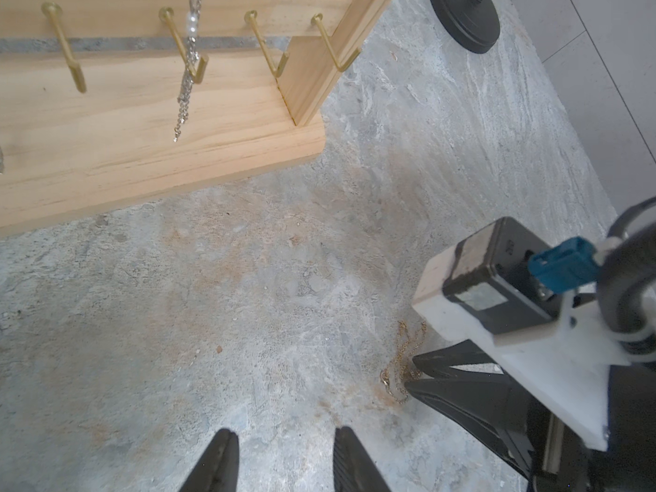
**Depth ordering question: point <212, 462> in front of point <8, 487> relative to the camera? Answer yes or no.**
Yes.

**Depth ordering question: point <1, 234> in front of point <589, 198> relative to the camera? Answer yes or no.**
Yes.

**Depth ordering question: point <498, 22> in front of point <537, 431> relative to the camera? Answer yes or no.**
No.

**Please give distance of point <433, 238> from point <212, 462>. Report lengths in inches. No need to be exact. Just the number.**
10

